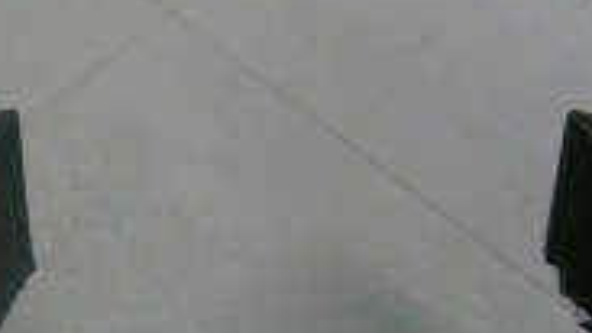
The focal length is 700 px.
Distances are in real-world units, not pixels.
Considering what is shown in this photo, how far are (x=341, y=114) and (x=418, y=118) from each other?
0.017 metres

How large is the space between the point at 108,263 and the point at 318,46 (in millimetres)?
71

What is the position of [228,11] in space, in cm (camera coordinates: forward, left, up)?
(17.2, 1.7, 3.9)

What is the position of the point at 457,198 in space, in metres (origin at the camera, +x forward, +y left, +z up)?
(0.151, -0.033, -0.006)

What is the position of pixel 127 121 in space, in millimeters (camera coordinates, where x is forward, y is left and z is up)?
(155, 38, 10)

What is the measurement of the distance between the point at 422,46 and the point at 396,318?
0.219ft

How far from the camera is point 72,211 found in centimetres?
14.3

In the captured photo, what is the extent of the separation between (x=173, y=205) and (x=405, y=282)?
1.93 inches

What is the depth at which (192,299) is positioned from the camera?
0.447 feet

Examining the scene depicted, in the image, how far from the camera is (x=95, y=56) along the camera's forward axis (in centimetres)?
16.3

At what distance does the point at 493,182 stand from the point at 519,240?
0.013 meters

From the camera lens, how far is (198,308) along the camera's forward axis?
0.445ft

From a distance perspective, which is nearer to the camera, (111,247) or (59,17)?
(111,247)

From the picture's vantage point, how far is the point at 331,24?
172 millimetres

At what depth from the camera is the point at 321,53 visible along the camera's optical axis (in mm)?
167

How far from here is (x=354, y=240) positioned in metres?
0.145

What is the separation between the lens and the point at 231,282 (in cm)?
13.8

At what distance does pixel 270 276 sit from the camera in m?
0.140

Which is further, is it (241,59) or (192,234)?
(241,59)

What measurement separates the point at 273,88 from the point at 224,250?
0.134ft
